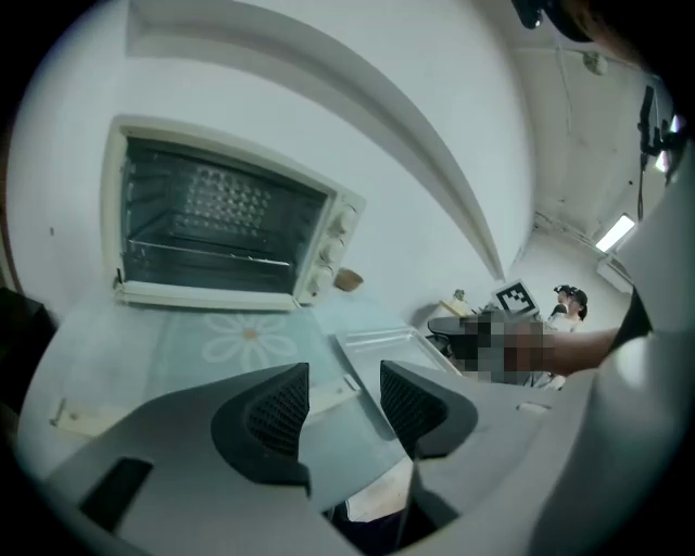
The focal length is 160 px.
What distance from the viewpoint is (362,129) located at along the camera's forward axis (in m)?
0.529

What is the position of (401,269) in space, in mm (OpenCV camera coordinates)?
(364, -61, 1056)

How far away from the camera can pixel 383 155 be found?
2.056 ft

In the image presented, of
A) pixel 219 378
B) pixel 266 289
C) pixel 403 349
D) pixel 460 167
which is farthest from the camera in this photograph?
pixel 460 167

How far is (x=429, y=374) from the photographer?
71mm

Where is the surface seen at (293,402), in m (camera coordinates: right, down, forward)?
(-0.028, 0.066, 0.074)

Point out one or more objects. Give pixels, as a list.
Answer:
- wire rack [200,253]

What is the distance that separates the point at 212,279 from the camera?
26.0cm

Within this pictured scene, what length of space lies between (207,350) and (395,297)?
3.745ft

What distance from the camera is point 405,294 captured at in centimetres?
122.4

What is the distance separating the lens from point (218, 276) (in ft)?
0.903

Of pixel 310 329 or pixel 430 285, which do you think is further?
pixel 430 285

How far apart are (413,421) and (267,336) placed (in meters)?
0.260

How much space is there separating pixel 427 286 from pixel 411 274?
32.3 centimetres

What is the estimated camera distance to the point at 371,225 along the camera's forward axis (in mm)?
781

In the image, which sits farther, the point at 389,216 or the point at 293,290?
the point at 389,216

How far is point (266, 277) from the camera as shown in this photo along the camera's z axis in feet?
1.167

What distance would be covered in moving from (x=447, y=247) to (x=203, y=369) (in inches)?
59.52
